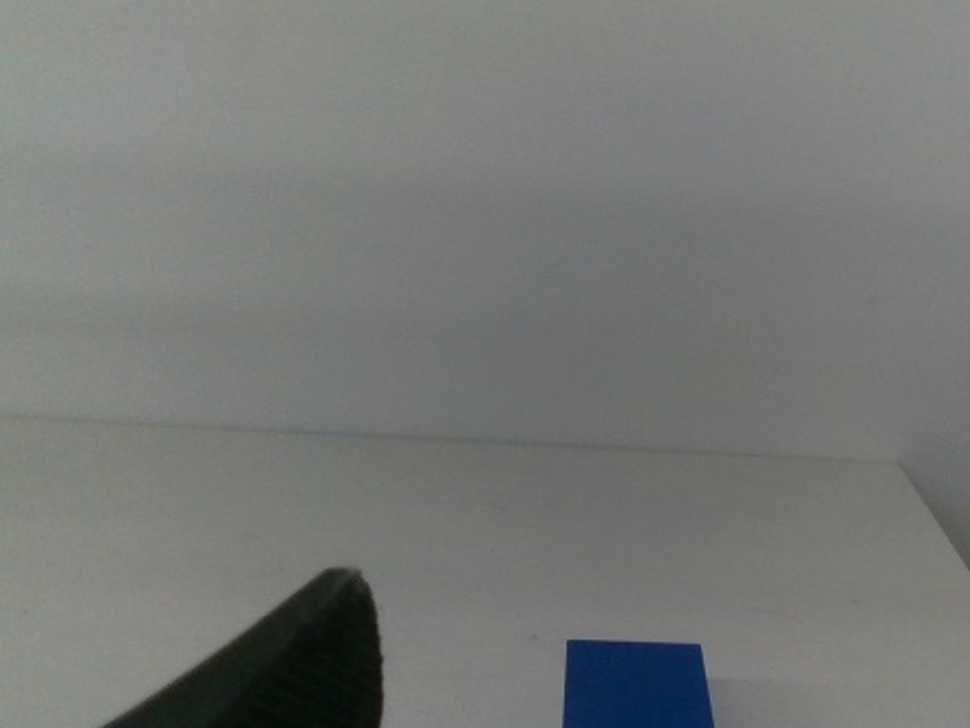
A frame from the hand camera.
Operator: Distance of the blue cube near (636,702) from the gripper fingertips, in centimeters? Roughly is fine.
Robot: 23 cm from the fingertips.
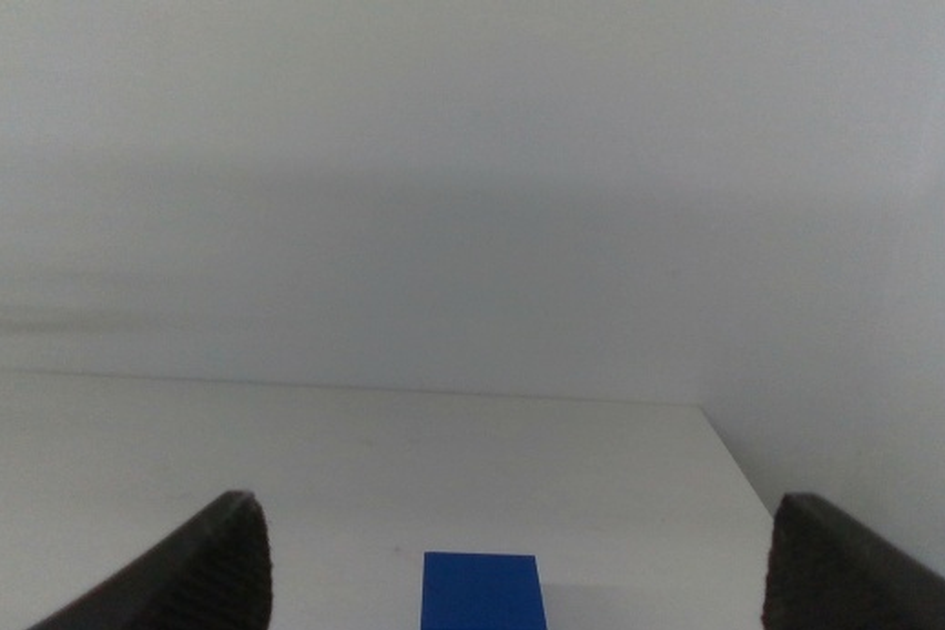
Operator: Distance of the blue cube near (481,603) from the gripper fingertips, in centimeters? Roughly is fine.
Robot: 23 cm from the fingertips.
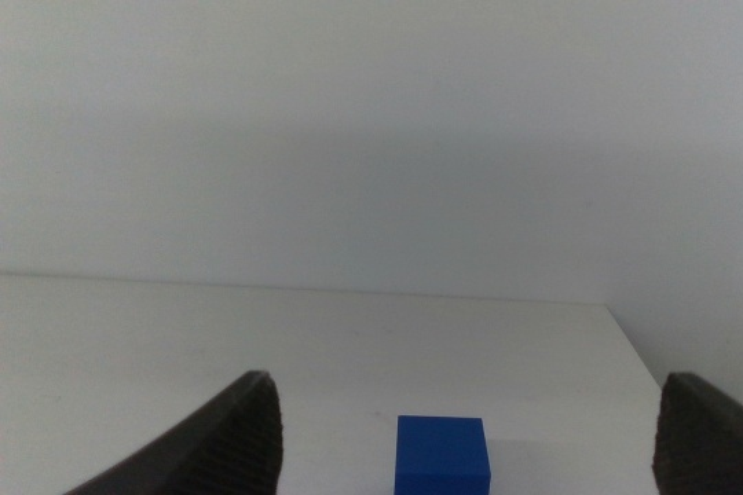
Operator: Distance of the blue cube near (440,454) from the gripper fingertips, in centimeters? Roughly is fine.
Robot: 24 cm from the fingertips.
